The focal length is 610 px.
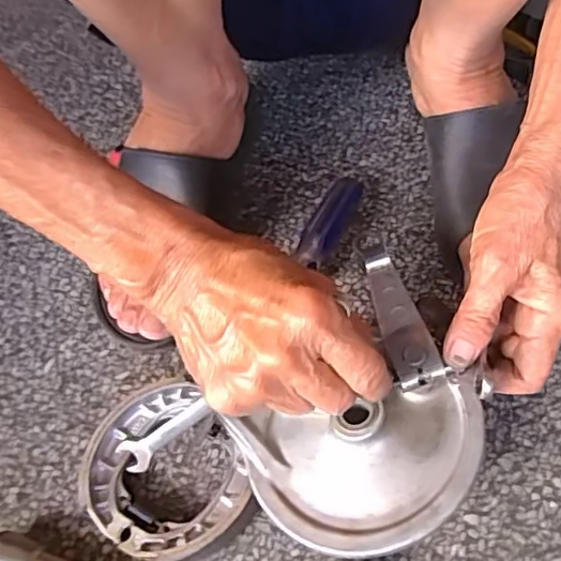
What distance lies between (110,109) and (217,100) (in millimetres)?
198

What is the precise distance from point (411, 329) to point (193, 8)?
21.5cm

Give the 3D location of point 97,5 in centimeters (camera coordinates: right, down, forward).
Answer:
(-8.5, -13.3, 31.9)

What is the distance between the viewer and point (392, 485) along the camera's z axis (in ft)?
1.019

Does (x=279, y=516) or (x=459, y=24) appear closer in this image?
(x=279, y=516)

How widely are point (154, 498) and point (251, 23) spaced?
1.026ft

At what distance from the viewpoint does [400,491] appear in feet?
1.010

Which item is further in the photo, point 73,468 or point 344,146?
point 344,146

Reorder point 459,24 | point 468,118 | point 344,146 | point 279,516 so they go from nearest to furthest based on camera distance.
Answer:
point 279,516 < point 459,24 < point 468,118 < point 344,146

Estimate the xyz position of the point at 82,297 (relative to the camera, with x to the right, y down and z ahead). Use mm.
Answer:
(-138, 13, 472)

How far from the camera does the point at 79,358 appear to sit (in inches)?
17.57

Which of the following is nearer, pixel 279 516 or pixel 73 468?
pixel 279 516

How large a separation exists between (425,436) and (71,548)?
220 millimetres

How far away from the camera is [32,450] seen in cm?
41.5

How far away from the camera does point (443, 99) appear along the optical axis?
1.328ft

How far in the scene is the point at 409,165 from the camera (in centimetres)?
49.2

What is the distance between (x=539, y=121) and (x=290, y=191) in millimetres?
223

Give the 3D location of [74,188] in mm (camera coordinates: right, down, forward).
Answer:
(-89, -41, 294)

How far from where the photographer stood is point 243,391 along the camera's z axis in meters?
0.276

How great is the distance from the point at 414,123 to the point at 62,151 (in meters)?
0.312

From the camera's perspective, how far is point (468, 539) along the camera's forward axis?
33.4 centimetres

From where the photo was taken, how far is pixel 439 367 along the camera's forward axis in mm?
319

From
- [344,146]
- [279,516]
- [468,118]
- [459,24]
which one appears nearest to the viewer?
[279,516]
